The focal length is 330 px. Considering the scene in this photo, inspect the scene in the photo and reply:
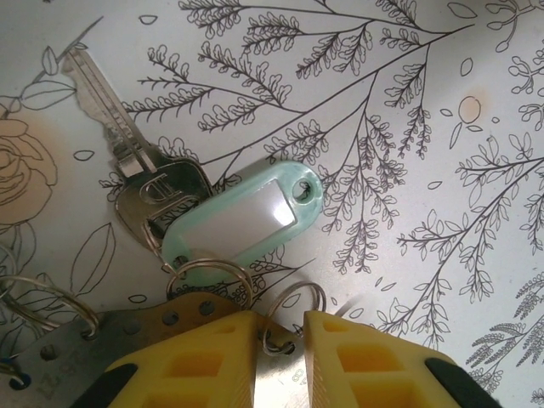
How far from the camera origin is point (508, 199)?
12.0cm

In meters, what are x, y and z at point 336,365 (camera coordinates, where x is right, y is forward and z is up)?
(0.012, 0.063, -0.030)

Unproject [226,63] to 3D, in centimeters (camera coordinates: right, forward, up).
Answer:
(-1.3, 8.9, 3.8)

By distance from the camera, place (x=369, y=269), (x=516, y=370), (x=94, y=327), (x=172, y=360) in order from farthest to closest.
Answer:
(x=516, y=370), (x=369, y=269), (x=94, y=327), (x=172, y=360)

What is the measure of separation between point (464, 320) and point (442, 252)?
3.0 centimetres

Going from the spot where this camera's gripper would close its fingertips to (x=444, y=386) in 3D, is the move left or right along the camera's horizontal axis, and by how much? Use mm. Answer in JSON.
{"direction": "right", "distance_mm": 27}

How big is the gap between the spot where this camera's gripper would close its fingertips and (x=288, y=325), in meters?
0.01

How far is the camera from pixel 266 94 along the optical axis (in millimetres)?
93

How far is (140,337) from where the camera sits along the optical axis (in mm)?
91

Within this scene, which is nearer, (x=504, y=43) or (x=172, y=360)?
(x=172, y=360)

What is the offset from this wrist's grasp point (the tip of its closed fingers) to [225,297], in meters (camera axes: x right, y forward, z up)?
(-0.016, 0.003, 0.007)

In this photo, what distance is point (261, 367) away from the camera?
103 millimetres

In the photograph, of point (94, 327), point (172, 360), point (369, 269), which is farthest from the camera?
point (369, 269)

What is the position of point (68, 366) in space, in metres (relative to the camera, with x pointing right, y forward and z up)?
(-0.055, 0.087, -0.043)

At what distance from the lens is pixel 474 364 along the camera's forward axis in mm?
126

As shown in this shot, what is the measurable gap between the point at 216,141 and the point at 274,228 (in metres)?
0.03

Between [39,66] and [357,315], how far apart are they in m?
0.11

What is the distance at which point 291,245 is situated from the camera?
0.329ft

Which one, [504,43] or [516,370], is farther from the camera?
[516,370]

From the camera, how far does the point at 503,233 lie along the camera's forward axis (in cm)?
12.2

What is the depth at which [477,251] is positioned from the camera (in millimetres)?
119

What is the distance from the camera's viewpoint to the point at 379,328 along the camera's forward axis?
0.11m

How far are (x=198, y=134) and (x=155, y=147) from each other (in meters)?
0.01

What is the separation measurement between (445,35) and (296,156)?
0.06 metres

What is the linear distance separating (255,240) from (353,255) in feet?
0.11

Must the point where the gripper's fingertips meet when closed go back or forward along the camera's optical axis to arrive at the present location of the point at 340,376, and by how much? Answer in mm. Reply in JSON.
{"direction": "back", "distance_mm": 35}

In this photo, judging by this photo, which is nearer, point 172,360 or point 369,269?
point 172,360
